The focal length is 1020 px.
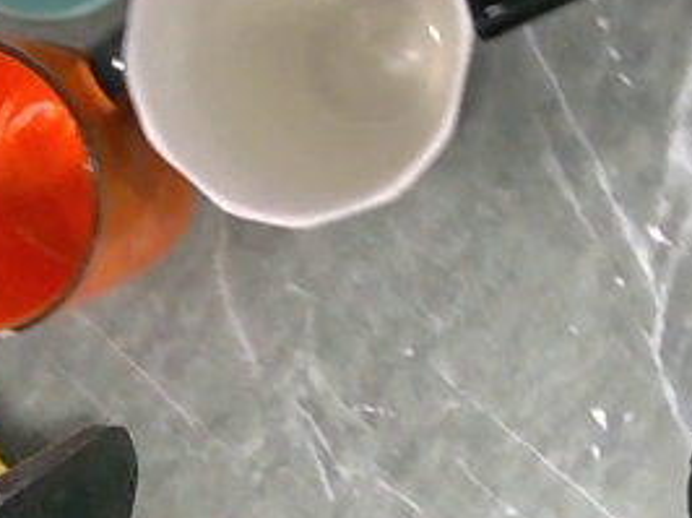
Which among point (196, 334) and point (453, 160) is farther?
point (196, 334)

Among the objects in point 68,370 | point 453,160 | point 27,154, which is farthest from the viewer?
point 68,370

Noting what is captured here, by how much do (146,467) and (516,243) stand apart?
168 millimetres

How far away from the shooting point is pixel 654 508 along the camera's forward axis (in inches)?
13.96

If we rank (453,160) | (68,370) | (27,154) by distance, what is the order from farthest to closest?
(68,370) > (27,154) > (453,160)

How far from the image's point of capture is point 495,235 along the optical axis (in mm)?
352

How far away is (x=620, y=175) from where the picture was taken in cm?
33.9

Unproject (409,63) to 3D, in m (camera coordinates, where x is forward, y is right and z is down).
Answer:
(0.349, 0.022, -0.066)

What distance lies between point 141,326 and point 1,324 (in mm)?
84

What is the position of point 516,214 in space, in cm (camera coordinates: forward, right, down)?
(34.9, 5.9, -1.5)

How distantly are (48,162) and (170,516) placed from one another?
5.62 inches

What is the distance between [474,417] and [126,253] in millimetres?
135

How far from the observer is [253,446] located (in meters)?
0.39

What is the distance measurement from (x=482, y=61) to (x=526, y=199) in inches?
1.91

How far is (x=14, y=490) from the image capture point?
12.3 centimetres

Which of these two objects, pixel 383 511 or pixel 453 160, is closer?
pixel 453 160

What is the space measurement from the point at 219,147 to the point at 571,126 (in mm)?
134

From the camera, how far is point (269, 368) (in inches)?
14.97

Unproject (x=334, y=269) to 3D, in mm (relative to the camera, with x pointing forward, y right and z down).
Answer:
(368, -4, 4)

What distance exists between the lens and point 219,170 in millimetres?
257

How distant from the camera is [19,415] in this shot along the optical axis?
408mm

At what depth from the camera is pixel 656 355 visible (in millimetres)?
346
